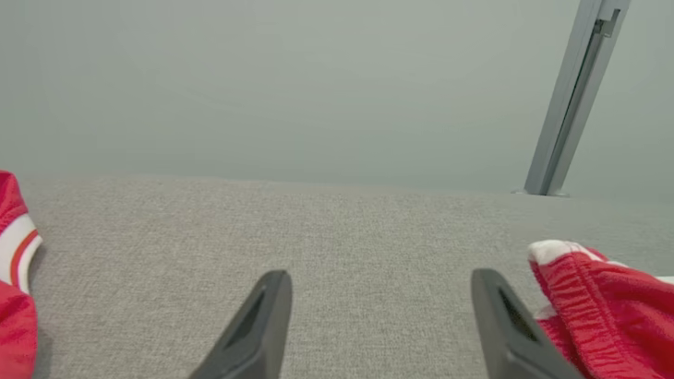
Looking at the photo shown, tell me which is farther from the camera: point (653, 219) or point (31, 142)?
point (31, 142)

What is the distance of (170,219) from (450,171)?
0.467 metres

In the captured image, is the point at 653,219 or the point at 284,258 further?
the point at 653,219

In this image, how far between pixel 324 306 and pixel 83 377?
10.7cm

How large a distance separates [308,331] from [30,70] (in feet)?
1.972

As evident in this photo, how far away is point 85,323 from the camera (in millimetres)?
216

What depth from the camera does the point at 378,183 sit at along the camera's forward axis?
69.1 centimetres

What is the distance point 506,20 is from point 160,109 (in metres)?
0.467

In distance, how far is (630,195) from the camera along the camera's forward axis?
2.292ft

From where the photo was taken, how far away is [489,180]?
688 mm

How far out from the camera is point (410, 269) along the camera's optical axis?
261 millimetres

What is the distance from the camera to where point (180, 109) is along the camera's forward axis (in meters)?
0.651

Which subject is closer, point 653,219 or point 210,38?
point 653,219

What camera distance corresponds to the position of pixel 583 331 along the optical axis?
17.8cm

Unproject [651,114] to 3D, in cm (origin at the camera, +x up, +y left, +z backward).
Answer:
(11.5, -46.7, -63.9)

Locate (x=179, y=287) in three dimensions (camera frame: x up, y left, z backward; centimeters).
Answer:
(-5.1, 8.1, -24.2)

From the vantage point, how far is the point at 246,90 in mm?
638

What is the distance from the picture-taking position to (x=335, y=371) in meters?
0.189

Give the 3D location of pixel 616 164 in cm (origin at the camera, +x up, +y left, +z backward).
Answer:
(4.2, -44.0, -67.7)

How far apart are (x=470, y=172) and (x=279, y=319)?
0.632 m

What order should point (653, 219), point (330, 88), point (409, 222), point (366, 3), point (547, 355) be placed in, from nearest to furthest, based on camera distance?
point (547, 355), point (409, 222), point (653, 219), point (366, 3), point (330, 88)

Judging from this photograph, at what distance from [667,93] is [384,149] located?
0.422 meters

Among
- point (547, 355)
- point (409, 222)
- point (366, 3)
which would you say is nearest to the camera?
point (547, 355)
